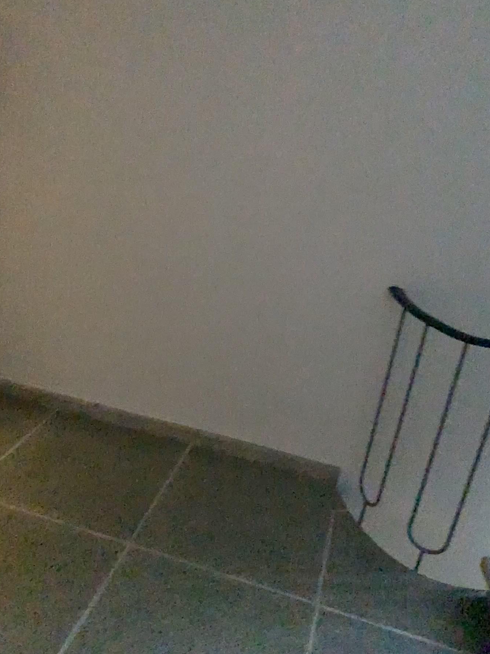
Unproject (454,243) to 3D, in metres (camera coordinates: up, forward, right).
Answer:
(0.30, 2.13, 0.76)

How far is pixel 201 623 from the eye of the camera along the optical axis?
1.82 meters

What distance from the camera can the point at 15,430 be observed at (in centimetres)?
258

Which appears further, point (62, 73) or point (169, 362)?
point (169, 362)

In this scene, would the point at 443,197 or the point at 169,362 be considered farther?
the point at 169,362

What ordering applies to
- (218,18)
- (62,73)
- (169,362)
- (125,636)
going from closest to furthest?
1. (125,636)
2. (218,18)
3. (62,73)
4. (169,362)

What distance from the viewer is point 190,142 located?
223 centimetres

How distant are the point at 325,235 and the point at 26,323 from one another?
144 centimetres

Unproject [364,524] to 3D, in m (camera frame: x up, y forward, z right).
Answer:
(-0.87, 2.60, 0.53)

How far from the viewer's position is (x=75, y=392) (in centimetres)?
275

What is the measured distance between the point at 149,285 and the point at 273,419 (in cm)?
79

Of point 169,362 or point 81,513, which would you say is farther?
point 169,362

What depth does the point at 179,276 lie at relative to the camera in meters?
2.44

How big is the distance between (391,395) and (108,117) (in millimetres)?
1581

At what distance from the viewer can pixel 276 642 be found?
1.79 metres

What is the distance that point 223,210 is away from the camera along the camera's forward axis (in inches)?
90.4

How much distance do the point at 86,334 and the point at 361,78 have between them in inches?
61.6

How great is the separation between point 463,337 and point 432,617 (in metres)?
0.98

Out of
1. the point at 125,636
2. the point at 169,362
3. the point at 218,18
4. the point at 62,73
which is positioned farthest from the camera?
the point at 169,362

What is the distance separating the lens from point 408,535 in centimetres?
257

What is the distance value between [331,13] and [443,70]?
43 centimetres

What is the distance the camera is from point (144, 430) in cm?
270

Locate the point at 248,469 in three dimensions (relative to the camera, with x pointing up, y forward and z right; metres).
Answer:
(-0.62, 2.56, 0.02)
